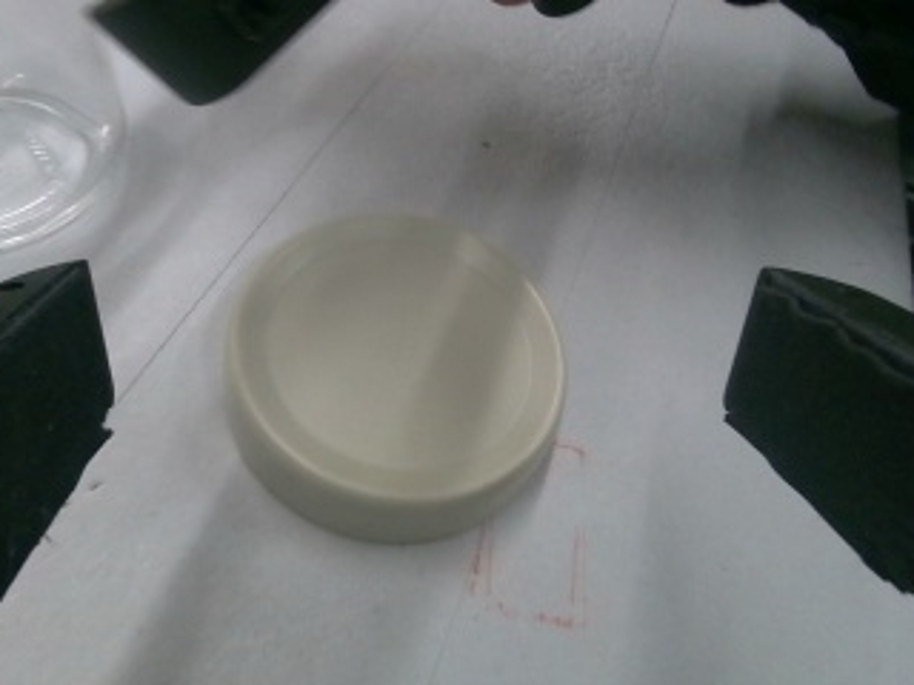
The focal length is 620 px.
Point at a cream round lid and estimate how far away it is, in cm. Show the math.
Pixel: (395, 372)
Endpoints: (227, 379), (561, 379)
Size in the image = 561 - 227 = 334 px
True size: about 7.6 cm
Distance from the camera = focal length * true size / size in the image = 620 * 7.6 / 334 = 14.1 cm
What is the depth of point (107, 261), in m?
0.168
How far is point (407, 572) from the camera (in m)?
0.135
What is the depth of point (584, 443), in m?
0.157
